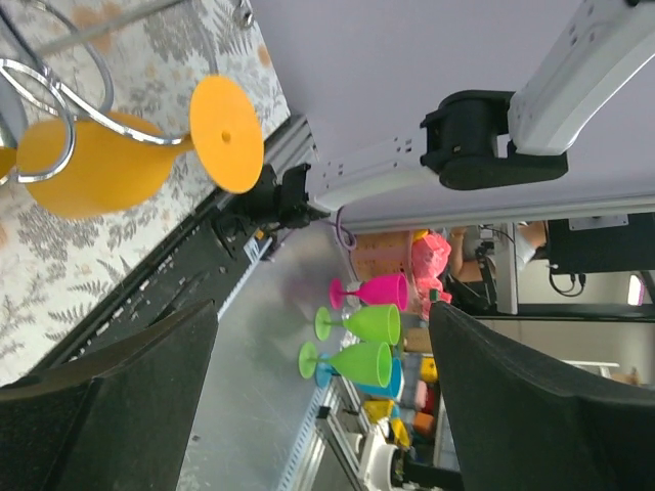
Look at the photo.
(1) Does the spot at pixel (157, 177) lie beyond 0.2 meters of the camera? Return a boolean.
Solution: True
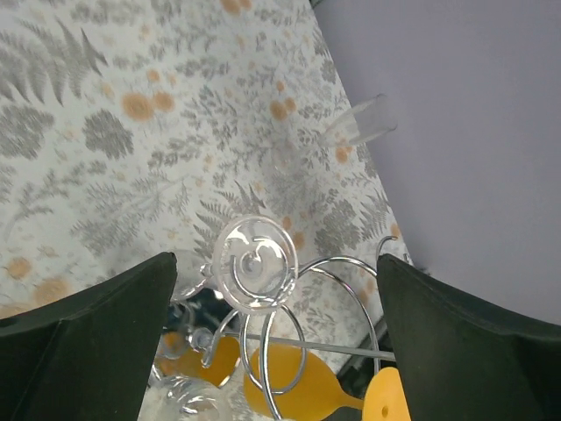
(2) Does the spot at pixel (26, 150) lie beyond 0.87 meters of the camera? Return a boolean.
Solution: False
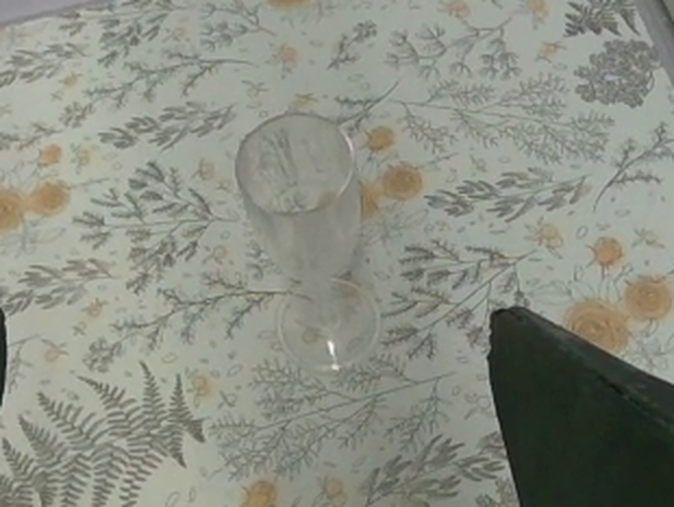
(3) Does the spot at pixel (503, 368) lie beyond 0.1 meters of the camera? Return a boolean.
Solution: True
